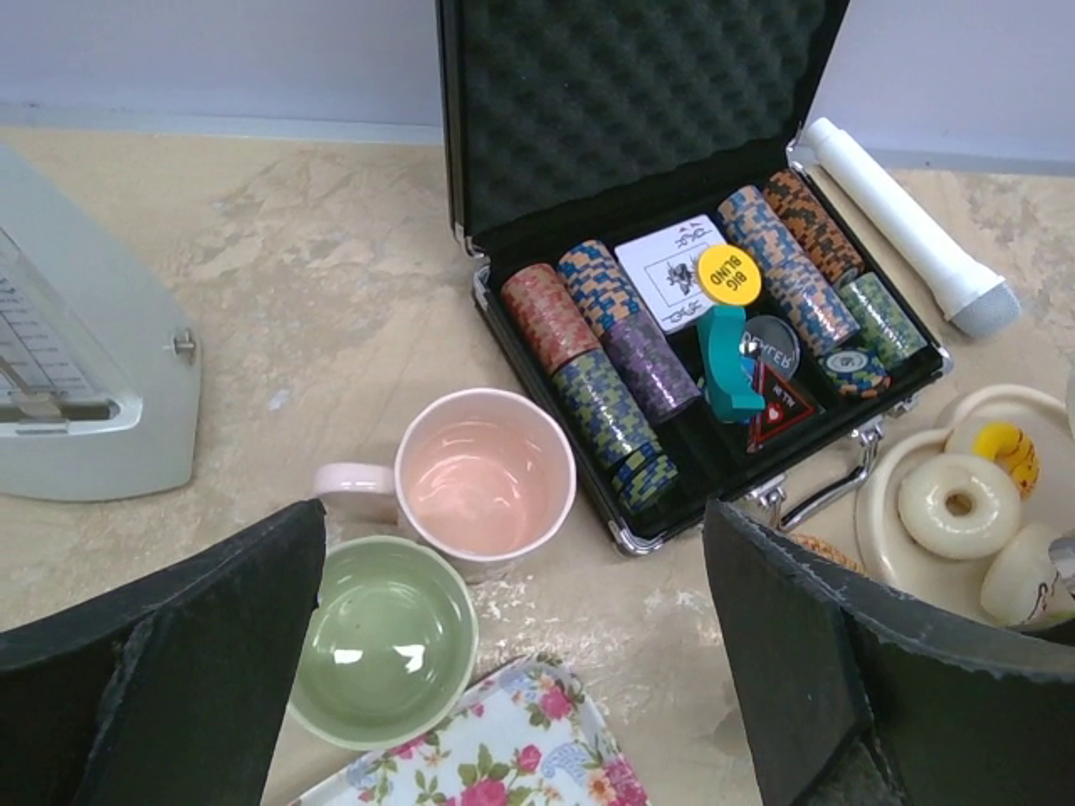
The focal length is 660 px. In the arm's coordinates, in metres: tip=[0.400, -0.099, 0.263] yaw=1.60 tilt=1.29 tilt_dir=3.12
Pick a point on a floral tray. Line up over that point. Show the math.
Floral tray: pixel (524, 739)
Spot straight below the gripper: (453, 620)
Error right in the image ~ 0.045 m
Error up in the image ~ -0.053 m
Image right, in the arm's axes = (cos(yaw), sin(yaw)) = (cos(1.60), sin(1.60)) = (-0.029, 1.000)
Image up, in the arm's axes = (-sin(yaw), cos(yaw)) = (-1.000, -0.029)
Move = error right * image right + error up * image up = 0.045 * (-0.029, 1.000) + (-0.053) * (-1.000, -0.029) = (0.052, 0.047) m
Goal = tip + move = (0.400, -0.099) + (0.052, 0.047) = (0.452, -0.052) m
Length of the move = sqrt(0.052**2 + 0.047**2) = 0.070 m
Lined up to begin with (within 0.02 m)? 0.070 >= 0.02, so no
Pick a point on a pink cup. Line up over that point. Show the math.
Pink cup: pixel (479, 486)
Spot straight below the gripper: (453, 620)
Error right in the image ~ 0.014 m
Error up in the image ~ 0.085 m
Image right, in the arm's axes = (cos(yaw), sin(yaw)) = (cos(1.60), sin(1.60)) = (-0.029, 1.000)
Image up, in the arm's axes = (-sin(yaw), cos(yaw)) = (-1.000, -0.029)
Move = error right * image right + error up * image up = 0.014 * (-0.029, 1.000) + 0.085 * (-1.000, -0.029) = (-0.085, 0.012) m
Goal = tip + move = (0.400, -0.099) + (-0.085, 0.012) = (0.315, -0.087) m
Length of the move = sqrt((-0.085)**2 + 0.012**2) = 0.086 m
Lined up to begin with (within 0.02 m)? 0.086 >= 0.02, so no
